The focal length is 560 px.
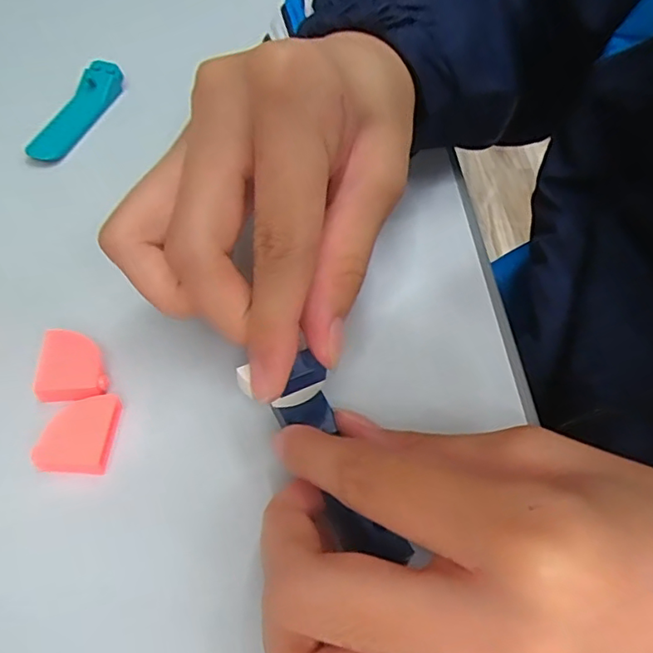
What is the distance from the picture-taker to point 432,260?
0.778 ft

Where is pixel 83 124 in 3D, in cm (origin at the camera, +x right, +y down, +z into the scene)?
(-11.6, -9.7, 26.5)

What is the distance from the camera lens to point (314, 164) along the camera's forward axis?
151 mm

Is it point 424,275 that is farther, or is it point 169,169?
point 424,275

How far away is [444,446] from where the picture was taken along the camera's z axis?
162 millimetres

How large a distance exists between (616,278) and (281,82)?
0.187m

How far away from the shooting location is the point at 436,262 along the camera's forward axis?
9.31 inches

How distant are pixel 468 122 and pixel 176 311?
161mm

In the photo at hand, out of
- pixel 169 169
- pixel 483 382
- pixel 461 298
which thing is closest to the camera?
pixel 169 169

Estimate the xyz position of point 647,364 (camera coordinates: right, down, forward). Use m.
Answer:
(0.132, 0.016, 0.231)

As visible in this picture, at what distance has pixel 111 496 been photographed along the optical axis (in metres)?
0.169

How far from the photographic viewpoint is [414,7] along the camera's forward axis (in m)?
0.209

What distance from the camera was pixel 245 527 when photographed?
0.168m

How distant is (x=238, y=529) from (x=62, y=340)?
0.292ft

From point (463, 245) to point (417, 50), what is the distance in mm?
82

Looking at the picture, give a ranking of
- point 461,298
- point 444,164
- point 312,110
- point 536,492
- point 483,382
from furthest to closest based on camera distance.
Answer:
point 444,164
point 461,298
point 483,382
point 312,110
point 536,492

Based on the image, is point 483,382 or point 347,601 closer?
point 347,601

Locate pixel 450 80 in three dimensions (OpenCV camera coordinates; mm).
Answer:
(49, -96, 218)

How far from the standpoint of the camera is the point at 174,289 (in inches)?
6.49

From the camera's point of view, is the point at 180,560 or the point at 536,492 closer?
the point at 536,492

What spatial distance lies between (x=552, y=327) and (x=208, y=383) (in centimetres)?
17.3

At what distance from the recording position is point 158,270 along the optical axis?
0.164 metres

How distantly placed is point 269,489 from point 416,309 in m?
0.089
